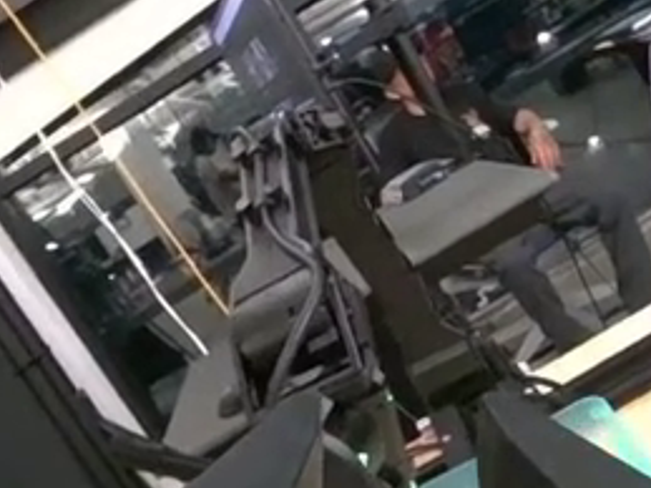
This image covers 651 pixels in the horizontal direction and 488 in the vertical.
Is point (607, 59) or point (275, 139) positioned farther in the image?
point (607, 59)

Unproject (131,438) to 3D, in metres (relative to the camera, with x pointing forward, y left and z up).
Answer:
(0.821, 0.197, -0.199)

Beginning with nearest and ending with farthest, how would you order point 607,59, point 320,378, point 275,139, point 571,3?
point 320,378, point 275,139, point 607,59, point 571,3

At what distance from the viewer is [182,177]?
376.1cm

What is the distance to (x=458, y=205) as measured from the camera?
4.785ft

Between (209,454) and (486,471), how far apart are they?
1204mm

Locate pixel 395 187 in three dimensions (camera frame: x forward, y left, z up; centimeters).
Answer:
(180.8, -15.5, 12.2)

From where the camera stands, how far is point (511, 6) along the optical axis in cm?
365.1

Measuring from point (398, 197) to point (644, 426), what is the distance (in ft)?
3.50

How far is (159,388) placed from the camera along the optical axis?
419.5 centimetres

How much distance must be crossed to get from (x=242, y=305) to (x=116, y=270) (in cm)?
371.1

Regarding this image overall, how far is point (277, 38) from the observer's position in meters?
1.31

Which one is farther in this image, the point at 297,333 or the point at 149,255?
the point at 149,255

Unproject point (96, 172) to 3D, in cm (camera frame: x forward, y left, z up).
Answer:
(376.9, 104.9, 32.4)

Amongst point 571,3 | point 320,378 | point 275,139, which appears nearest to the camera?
point 320,378

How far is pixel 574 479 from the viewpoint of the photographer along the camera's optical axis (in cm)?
7.8

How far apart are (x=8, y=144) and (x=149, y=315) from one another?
1.05 metres

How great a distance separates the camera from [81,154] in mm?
3756

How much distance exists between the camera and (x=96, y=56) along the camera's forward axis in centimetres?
366.0

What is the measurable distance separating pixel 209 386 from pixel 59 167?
99.04 inches

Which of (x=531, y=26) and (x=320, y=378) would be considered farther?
(x=531, y=26)

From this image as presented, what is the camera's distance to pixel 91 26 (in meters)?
3.64

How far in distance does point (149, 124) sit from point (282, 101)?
2.36m
